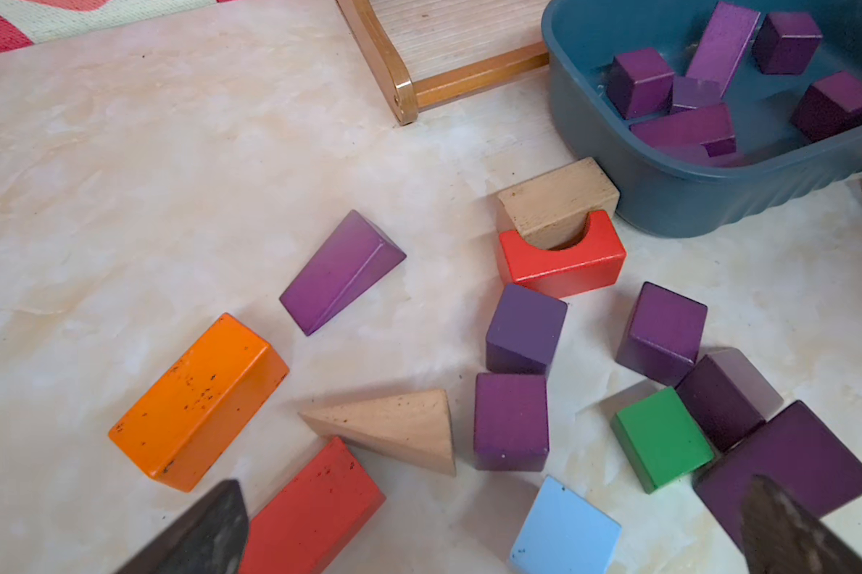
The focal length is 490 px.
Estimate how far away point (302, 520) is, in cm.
18.5
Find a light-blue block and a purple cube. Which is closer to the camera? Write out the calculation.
Light-blue block: at (561, 554), depth ≈ 16.5 cm
Purple cube: at (657, 351), depth ≈ 21.0 cm
Compare the depths: 16.5 < 21.0
Answer: light-blue block
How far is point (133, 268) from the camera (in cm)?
26.7
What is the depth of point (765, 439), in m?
0.174
